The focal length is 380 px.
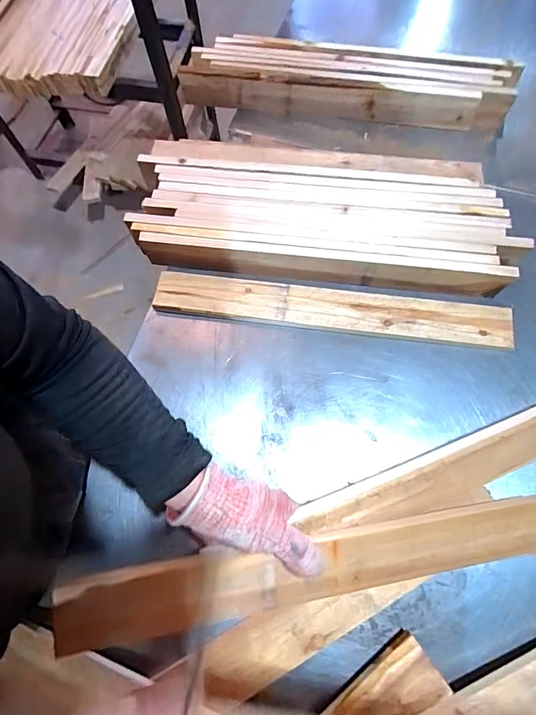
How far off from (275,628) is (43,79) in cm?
147.2

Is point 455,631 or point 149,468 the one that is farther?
point 455,631

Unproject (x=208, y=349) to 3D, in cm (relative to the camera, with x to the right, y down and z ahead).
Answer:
(-8.4, -1.1, 53.8)

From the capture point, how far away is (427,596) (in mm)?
422

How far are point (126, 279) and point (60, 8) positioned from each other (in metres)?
0.84

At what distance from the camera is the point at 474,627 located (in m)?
0.41

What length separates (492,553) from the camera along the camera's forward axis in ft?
1.33

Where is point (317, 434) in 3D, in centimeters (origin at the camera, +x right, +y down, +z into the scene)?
(6.3, 9.9, 48.9)

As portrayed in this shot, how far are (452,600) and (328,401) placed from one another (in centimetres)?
25.7

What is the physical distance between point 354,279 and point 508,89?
42.0cm

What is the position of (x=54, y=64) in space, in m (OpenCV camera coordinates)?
(-0.614, -0.843, 1.102)

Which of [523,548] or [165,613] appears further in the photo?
[523,548]

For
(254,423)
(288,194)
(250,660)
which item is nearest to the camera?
(250,660)

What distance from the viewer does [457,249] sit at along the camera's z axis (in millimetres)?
507

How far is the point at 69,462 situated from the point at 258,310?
0.981ft

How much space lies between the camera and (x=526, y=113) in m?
0.67

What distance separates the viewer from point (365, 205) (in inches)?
21.07

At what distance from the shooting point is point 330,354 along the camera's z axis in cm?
52.0

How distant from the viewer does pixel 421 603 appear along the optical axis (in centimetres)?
42.0

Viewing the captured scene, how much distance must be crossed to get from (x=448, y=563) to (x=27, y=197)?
2.02 m

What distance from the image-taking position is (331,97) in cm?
63.7

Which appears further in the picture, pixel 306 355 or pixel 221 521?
pixel 306 355

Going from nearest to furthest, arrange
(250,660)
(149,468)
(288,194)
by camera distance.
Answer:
(149,468), (250,660), (288,194)
